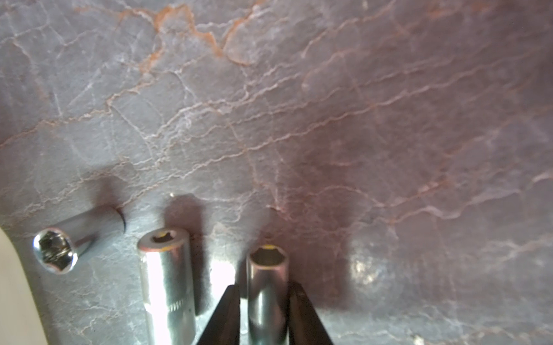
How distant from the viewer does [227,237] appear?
0.095m

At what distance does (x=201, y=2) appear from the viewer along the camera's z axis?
0.264 ft

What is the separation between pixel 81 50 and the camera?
0.283 ft

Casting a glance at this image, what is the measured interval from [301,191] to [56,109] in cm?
11.5

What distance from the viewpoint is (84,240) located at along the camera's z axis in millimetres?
78

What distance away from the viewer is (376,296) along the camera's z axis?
95 mm

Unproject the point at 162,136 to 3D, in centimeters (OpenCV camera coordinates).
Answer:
(-4.9, -1.4, 9.0)

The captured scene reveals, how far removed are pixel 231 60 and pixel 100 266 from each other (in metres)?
0.113

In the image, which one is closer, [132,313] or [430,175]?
[430,175]

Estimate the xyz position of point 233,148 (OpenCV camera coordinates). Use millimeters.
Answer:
(-18, -9, 89)

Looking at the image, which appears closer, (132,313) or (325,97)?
(325,97)

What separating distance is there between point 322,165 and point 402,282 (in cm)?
5.7

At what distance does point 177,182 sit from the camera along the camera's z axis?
3.65 inches

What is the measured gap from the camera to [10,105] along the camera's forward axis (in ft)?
0.302

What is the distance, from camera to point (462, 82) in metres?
0.080

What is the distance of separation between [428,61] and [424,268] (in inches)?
2.88

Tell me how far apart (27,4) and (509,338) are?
237 millimetres

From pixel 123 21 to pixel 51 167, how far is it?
7.2 cm

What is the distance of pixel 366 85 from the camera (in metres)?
0.082

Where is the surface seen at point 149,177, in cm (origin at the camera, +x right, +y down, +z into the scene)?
(-5.7, 0.2, 9.3)
